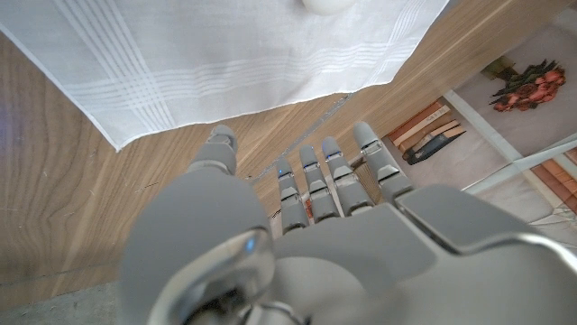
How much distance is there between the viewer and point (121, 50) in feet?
0.530

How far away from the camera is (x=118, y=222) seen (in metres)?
0.382

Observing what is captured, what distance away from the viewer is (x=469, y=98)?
0.419 m

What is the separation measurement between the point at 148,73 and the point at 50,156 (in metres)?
0.144

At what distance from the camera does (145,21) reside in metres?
0.153

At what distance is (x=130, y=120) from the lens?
8.36 inches

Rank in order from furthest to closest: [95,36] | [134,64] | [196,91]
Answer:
[196,91] > [134,64] > [95,36]

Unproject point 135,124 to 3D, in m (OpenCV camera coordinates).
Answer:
(-0.168, -0.048, 0.218)

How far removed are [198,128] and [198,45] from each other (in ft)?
0.335

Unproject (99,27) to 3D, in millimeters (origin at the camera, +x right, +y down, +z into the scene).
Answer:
(-138, -97, 146)

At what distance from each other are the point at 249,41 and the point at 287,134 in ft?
0.546

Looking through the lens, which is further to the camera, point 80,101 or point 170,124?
point 170,124

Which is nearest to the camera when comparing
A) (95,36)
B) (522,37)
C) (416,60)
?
(95,36)

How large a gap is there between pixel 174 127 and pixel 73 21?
11.5cm

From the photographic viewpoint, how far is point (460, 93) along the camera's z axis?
429 mm

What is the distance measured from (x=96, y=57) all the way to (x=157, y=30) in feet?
0.170

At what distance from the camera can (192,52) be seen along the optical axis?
0.602 feet

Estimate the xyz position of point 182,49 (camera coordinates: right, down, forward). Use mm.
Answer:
(-95, -101, 178)

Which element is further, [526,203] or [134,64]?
[526,203]

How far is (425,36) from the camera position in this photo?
0.920 ft

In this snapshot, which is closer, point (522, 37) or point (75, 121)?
point (75, 121)

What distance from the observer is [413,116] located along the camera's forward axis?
18.45 inches

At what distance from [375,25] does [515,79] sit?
1.187ft
